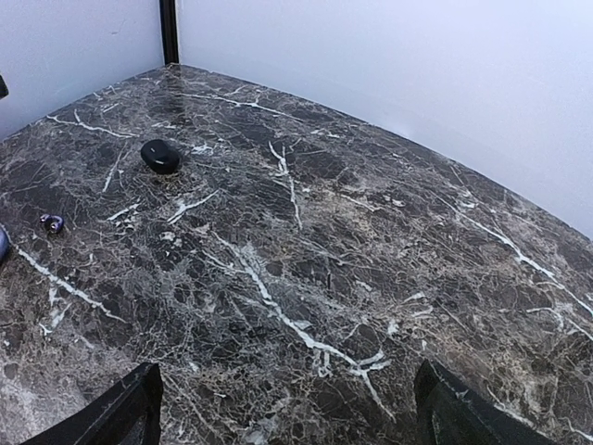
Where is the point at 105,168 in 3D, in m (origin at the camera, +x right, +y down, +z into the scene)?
(-0.244, -0.074, 0.373)

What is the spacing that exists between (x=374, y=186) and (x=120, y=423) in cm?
35.9

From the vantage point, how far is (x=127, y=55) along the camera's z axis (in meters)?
0.644

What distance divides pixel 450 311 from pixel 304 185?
0.691 feet

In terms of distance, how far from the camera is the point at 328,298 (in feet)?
0.856

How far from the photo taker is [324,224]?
0.323 m

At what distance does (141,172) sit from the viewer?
36.9cm

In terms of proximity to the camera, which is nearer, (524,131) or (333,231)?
(333,231)

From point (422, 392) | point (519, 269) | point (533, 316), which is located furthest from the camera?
point (519, 269)

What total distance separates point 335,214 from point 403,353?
162 millimetres

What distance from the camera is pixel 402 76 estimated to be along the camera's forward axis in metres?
0.453

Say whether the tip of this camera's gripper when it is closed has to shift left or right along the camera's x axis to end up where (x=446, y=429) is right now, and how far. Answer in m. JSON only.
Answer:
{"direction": "right", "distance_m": 0.048}

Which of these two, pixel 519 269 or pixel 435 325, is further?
pixel 519 269

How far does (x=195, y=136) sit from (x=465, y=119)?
415mm

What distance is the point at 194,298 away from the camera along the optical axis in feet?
0.825

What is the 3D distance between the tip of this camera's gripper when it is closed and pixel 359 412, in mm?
137

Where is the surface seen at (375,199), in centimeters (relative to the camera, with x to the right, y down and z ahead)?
(10.2, -2.7, 35.8)

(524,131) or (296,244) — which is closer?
(296,244)

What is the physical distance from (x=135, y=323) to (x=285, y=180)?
22.9 centimetres

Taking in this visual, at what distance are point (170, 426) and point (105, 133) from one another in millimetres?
444

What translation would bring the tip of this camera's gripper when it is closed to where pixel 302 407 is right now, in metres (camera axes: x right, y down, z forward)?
(0.010, 0.075, 0.101)

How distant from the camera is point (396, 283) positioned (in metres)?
0.276

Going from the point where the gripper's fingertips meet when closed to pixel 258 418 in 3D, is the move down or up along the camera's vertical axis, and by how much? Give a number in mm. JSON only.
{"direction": "down", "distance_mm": 80}

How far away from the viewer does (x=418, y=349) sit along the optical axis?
229 millimetres

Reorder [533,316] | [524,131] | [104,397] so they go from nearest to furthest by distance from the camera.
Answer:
[104,397] → [533,316] → [524,131]

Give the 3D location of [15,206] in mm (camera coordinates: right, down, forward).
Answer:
(-357, -22, 310)

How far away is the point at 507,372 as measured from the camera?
0.209 m
